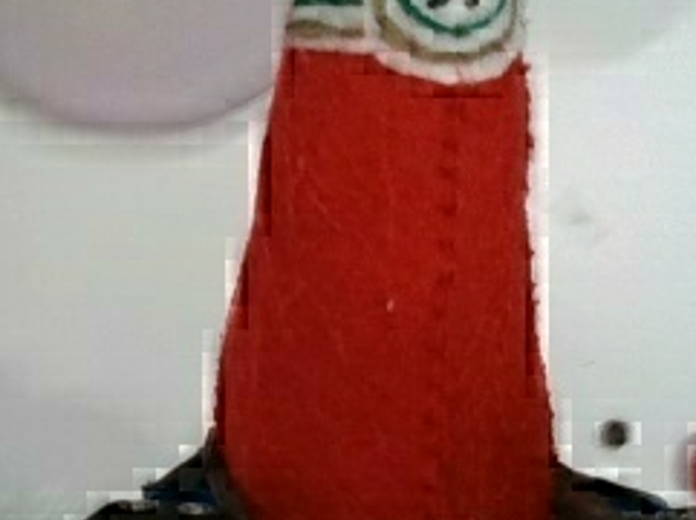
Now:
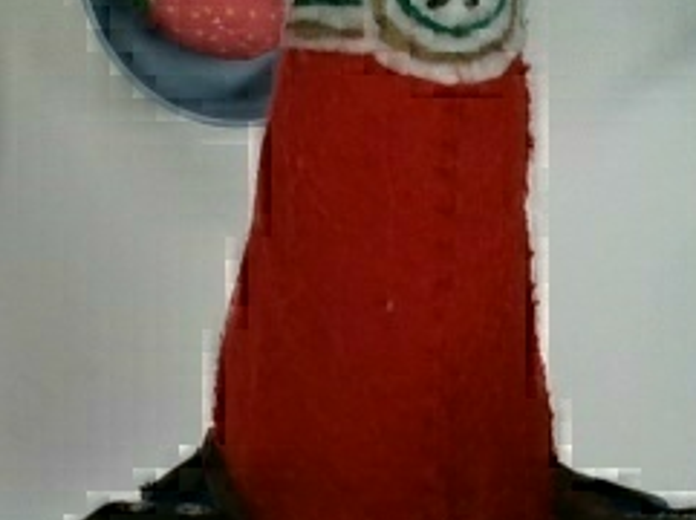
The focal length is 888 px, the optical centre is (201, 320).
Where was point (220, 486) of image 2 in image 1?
on the gripper
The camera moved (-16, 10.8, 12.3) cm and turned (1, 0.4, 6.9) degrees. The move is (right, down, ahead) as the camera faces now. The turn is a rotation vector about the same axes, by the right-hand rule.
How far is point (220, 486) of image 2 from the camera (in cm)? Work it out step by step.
Same point in image 1: it moves with the camera, so can't triangulate
Depth by eye ≈ 13.9 cm
